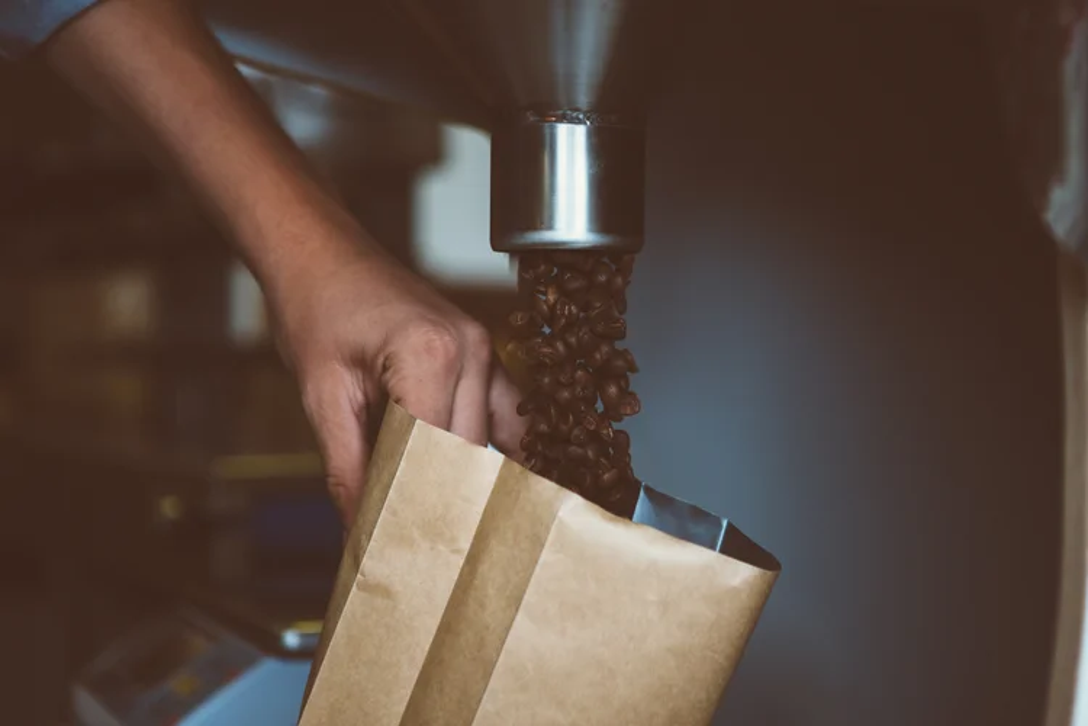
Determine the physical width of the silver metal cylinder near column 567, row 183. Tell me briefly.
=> roughly 6.5 cm
